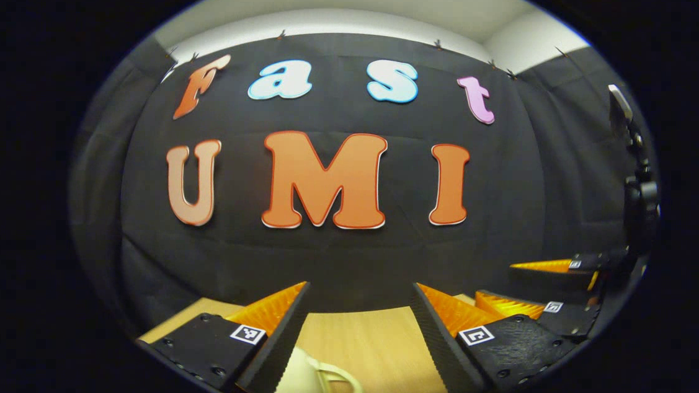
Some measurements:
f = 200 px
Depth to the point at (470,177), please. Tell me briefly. 63.6 cm.
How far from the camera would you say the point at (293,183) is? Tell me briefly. 59.4 cm, roughly.
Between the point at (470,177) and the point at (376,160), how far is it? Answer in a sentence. It comes to 36.7 cm.
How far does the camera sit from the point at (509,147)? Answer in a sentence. Its depth is about 60.4 cm.
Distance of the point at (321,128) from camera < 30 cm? No.
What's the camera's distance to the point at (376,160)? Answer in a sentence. That's 61.1 cm.
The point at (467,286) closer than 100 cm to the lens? Yes.
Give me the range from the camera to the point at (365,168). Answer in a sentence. That's 60.9 cm.
